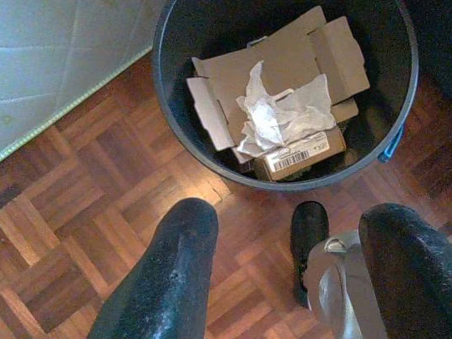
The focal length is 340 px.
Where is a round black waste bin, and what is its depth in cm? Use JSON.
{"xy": [188, 32], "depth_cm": 43.5}
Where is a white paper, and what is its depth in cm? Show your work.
Pixel: (292, 115)
Endpoints: (241, 108), (330, 108)
Span in pixels = 330 - 241 = 89 px
True span ≈ 13.2 cm
Depth = focal length * true span / span in pixels = 340 * 13.2 / 89 = 50.4 cm
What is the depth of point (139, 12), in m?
0.56
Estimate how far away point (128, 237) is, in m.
0.66
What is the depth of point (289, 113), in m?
0.51
